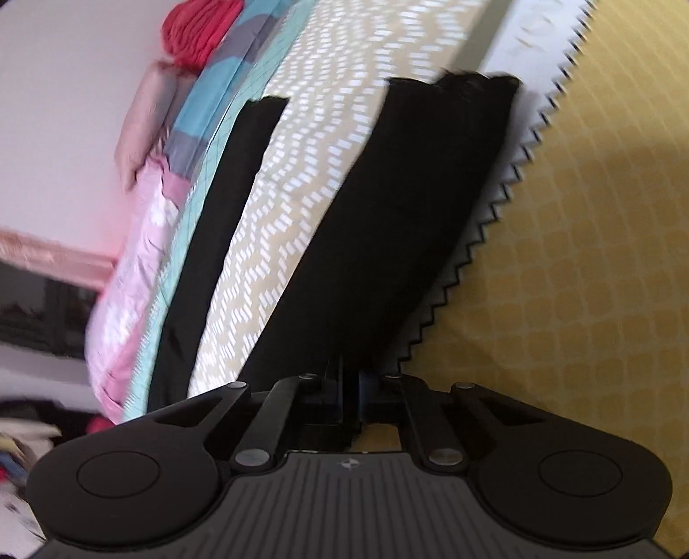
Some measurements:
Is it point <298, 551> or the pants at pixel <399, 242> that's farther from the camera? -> pants at pixel <399, 242>
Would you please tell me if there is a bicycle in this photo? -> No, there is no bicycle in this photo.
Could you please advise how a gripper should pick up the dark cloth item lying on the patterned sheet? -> Please pinch a fold of the dark cloth gently and lift it slowly, taking care not to catch the sheet beneath it.
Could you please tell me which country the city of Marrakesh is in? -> Marrakesh is in Morocco.
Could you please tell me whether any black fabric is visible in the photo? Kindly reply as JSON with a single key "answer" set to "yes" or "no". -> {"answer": "yes"}
